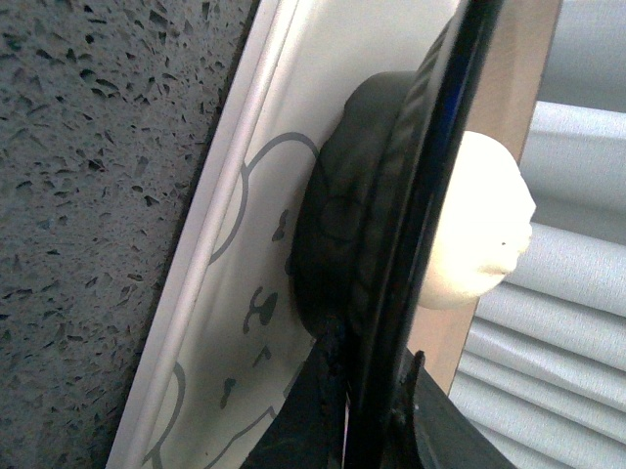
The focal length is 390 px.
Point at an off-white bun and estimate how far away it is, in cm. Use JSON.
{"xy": [483, 230], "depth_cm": 10.2}
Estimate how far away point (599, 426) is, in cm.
27.9
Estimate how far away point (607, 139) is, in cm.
30.3
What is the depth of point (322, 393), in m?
0.07
